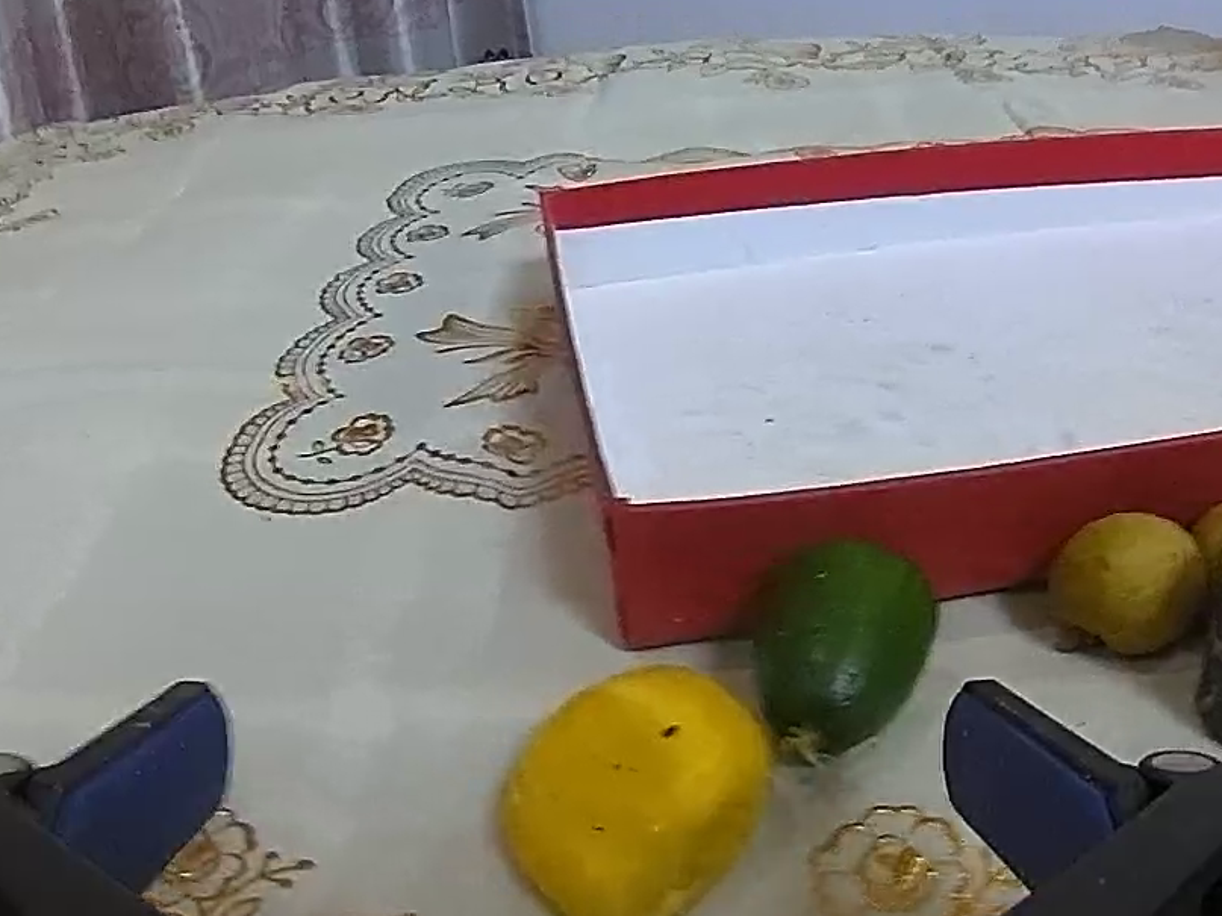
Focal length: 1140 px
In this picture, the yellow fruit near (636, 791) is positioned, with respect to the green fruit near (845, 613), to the left.
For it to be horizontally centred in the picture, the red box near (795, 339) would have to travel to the left.
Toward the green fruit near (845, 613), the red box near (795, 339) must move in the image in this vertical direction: down.
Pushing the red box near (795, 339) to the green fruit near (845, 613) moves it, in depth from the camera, closer
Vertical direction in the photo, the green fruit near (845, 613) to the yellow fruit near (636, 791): down.
